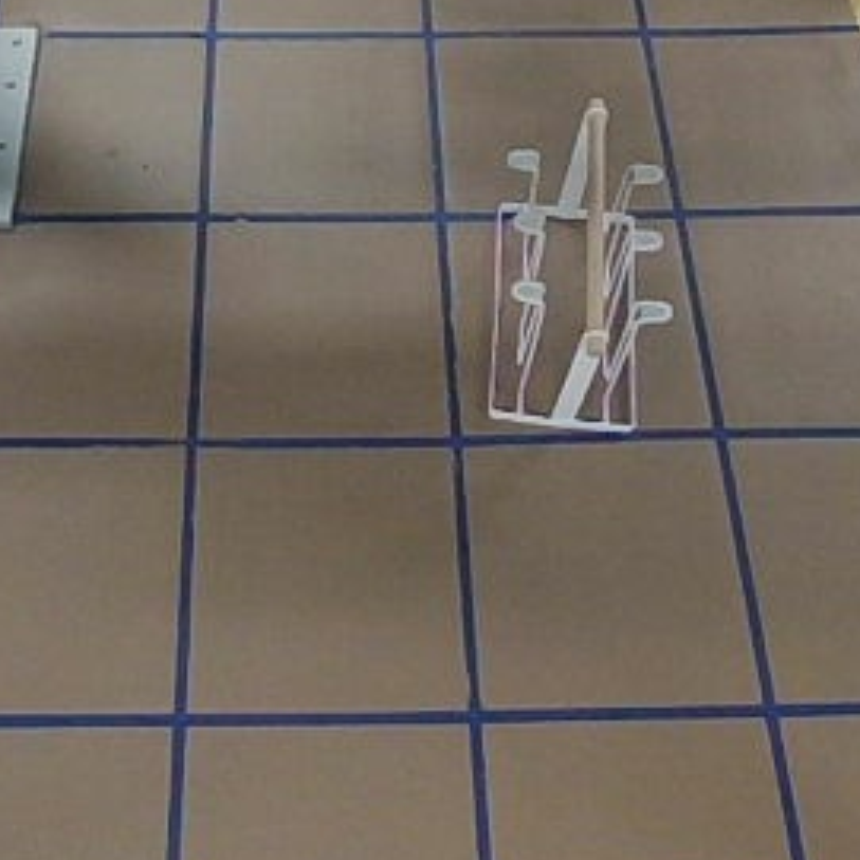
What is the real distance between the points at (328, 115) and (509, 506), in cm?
45.9
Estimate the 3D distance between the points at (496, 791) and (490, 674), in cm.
8.9
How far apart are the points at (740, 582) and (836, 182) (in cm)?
44.0
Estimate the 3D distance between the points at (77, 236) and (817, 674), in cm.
77.5
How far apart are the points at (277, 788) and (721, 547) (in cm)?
42.5
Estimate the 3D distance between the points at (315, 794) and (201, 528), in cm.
23.7
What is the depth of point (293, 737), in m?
0.936
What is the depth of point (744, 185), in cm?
119.5
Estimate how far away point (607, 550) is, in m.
1.007
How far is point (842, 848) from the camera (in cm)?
89.1
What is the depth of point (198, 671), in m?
0.962
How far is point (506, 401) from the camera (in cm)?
107.7
